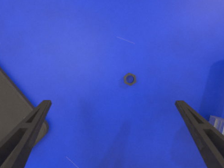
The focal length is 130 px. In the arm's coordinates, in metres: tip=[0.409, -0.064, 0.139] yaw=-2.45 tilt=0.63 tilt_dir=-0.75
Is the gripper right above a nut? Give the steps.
Nut: at (133, 80)
Going straight down, the gripper lands at: (115, 93)
Error right in the picture: about 0.021 m
Error up in the picture: about 0.014 m
Picture right, in the arm's axes = (cos(yaw), sin(yaw)) = (cos(-2.45), sin(-2.45)) = (-0.770, -0.638)
Picture up, in the arm's axes = (-sin(yaw), cos(yaw)) = (0.638, -0.770)
Move = error right * picture right + error up * picture up = 0.021 * (-0.770, -0.638) + 0.014 * (0.638, -0.770) = (-0.007, -0.024) m
Target = tip + move = (0.409, -0.064) + (-0.007, -0.024) = (0.402, -0.088) m
Distance to move = sqrt((-0.007)^2 + (-0.024)^2) = 0.025 m
Lined up (within 0.02 m)? 0.025 >= 0.02, so no
